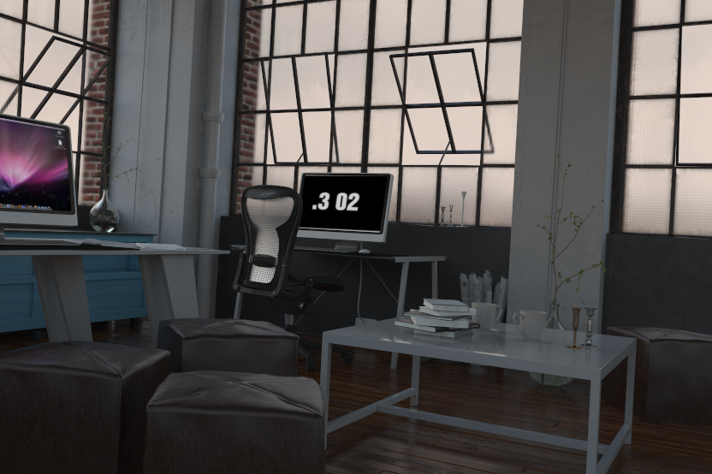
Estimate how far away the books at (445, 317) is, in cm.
301.5
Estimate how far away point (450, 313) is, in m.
2.986
